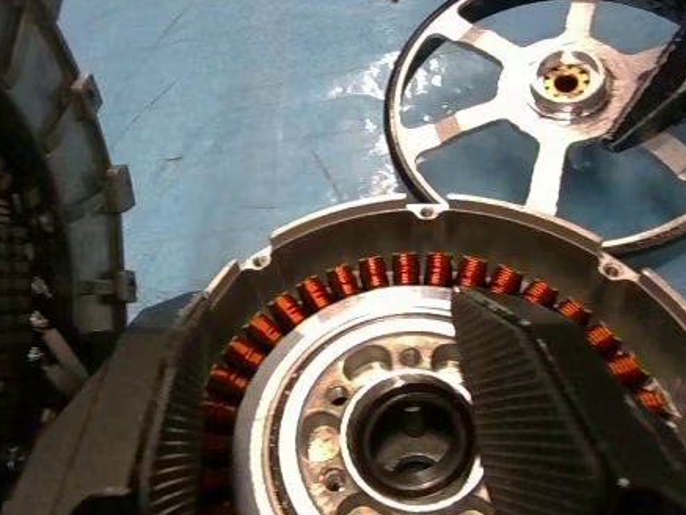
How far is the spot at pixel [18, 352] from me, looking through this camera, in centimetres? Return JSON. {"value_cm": 8.8}
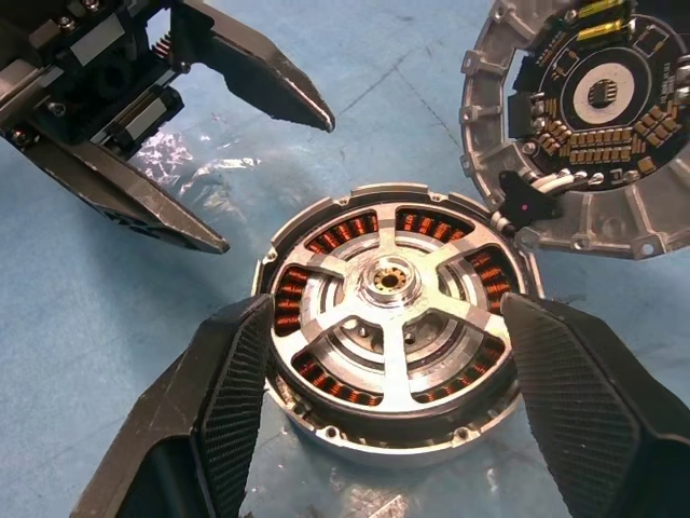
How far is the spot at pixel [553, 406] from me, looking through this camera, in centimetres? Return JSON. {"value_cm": 8.1}
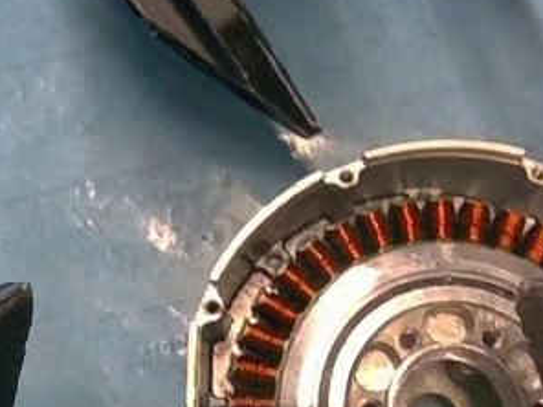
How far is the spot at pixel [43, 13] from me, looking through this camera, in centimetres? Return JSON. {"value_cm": 18.0}
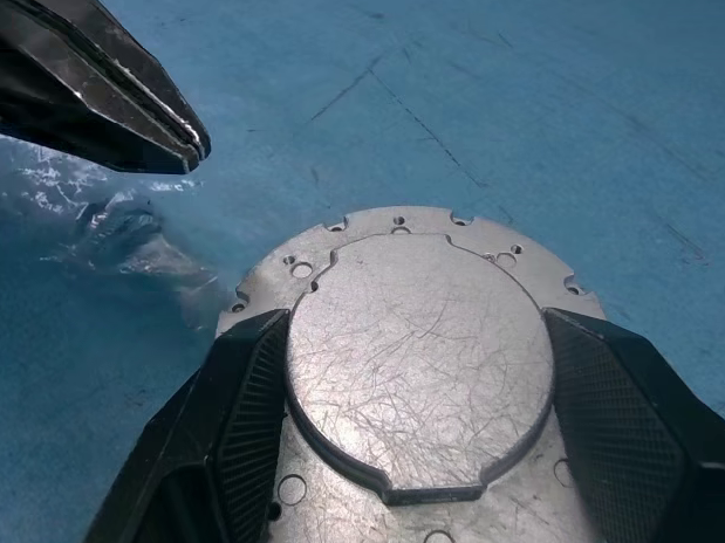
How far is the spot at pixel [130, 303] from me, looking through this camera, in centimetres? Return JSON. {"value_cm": 13.7}
